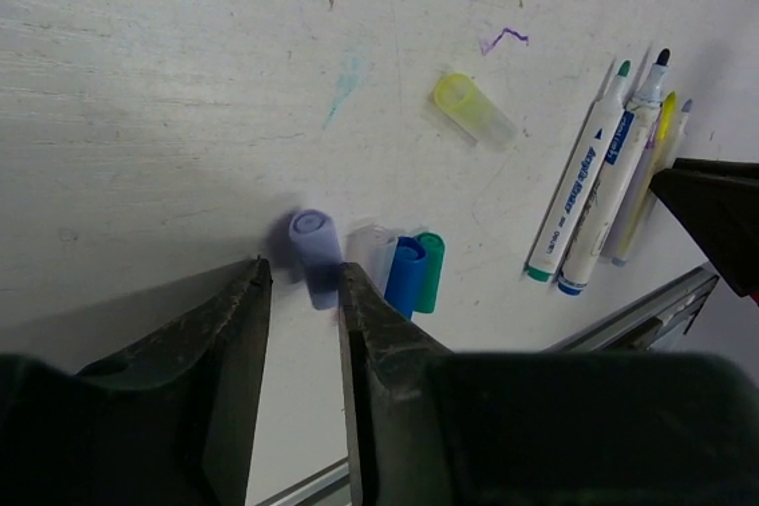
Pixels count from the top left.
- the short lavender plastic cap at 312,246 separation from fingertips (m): 0.008
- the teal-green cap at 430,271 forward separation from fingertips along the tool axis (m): 0.024
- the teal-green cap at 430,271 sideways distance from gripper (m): 0.045 right
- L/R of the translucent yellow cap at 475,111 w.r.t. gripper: right
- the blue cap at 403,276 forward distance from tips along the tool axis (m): 0.016
